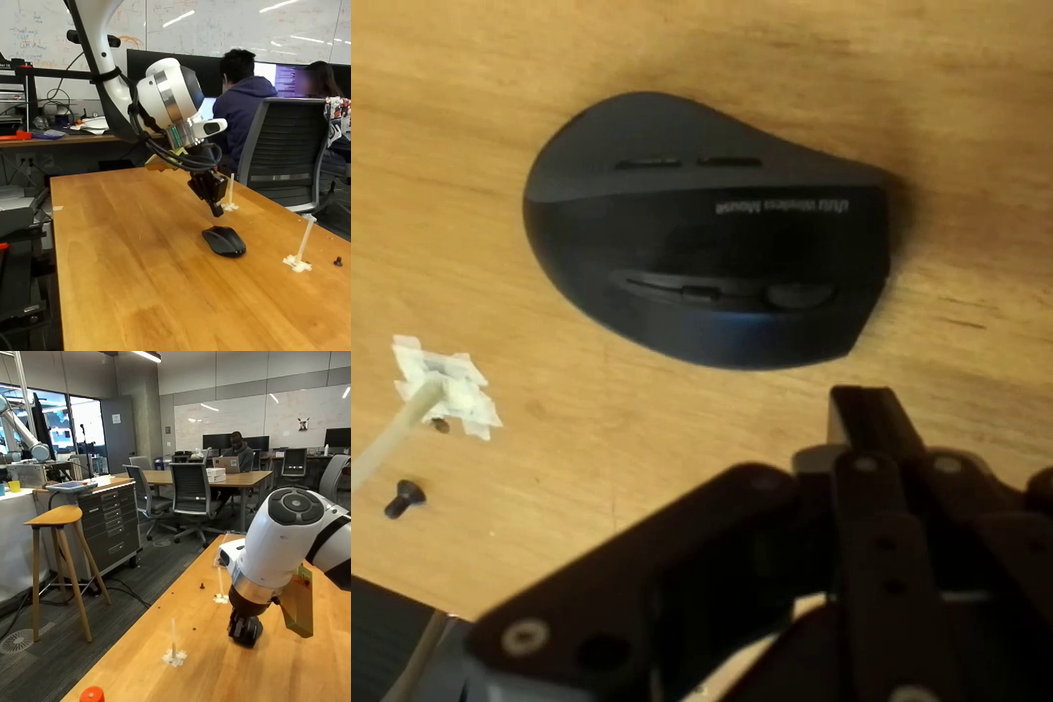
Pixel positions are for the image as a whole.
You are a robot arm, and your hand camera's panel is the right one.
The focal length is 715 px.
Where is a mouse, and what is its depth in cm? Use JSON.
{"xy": [706, 233], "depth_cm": 16.4}
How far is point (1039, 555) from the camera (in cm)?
9.5
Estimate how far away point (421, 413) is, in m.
0.281
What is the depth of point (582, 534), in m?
0.318
